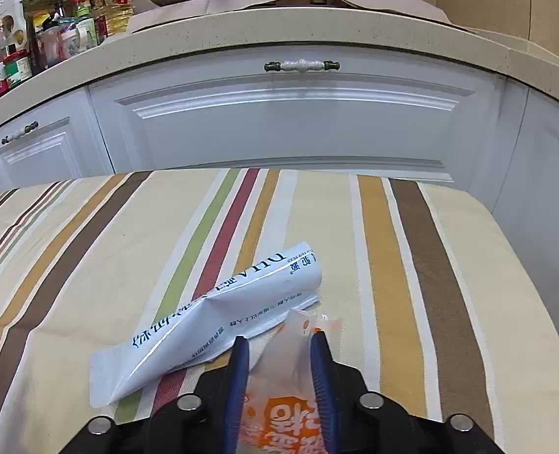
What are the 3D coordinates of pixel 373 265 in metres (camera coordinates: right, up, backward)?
(0.062, -0.024, -0.191)

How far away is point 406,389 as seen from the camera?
0.121 metres

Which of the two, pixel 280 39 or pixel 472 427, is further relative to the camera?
pixel 280 39

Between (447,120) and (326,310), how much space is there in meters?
0.524

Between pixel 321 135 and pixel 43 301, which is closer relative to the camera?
pixel 43 301

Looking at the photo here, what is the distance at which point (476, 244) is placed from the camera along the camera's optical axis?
8.05 inches

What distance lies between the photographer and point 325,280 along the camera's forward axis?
7.21 inches

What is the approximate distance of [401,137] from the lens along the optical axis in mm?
529

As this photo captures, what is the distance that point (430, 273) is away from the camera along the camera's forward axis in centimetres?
18.3

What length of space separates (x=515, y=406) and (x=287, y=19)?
1.703ft

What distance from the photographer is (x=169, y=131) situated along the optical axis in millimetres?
515

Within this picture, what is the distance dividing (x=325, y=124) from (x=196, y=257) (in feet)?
1.302

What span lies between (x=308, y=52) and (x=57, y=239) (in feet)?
1.451

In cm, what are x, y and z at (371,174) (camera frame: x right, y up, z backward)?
(18.2, 10.8, -58.0)

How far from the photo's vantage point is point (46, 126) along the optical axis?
0.462m

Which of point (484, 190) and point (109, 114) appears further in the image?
point (484, 190)

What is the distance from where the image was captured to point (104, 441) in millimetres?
51

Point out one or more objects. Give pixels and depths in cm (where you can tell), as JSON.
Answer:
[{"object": "striped tablecloth", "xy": [79, 255], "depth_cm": 21.7}, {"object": "orange-and-clear plastic wrapper", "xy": [281, 412]}]
